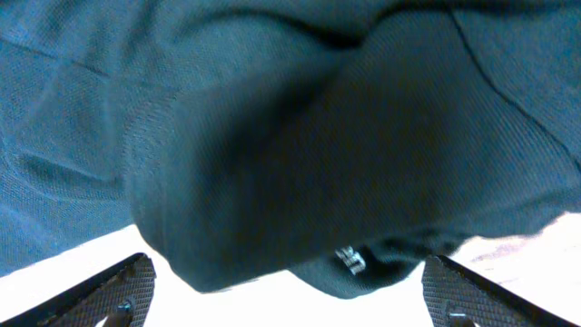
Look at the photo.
by how far is the dark fabric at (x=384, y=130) above or below the gripper axis in the wrist cam image
(a) up 1.7 inches
(b) down 1.7 inches
(a)
Operator question: is the dark fabric on the right of the gripper?
(a) Yes
(b) No
(a)
How far ahead of the fingertips, in the direction they point, is the dark fabric?
0.3 inches
